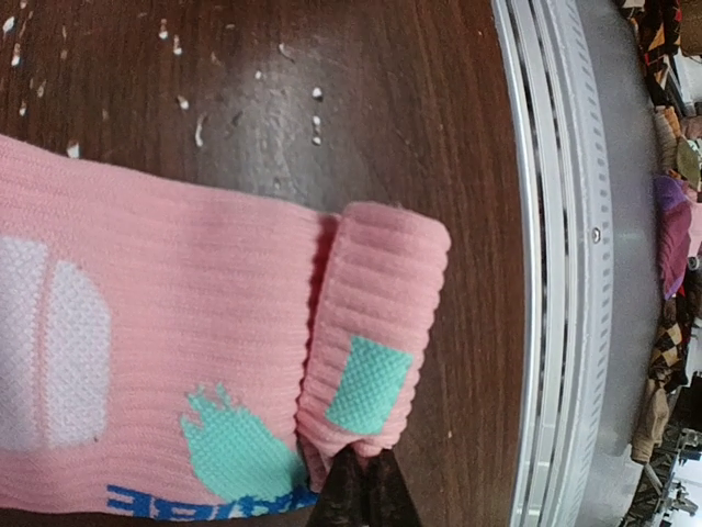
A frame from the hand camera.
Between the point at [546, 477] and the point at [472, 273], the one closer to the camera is the point at [472, 273].
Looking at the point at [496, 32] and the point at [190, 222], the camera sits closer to the point at [190, 222].
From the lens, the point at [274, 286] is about 3 inches away.
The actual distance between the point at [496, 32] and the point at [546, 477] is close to 11 inches.
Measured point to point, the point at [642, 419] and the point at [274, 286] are 20 inches apart.
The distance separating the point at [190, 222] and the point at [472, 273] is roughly 4 inches.
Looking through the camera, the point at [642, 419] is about 14 inches away.
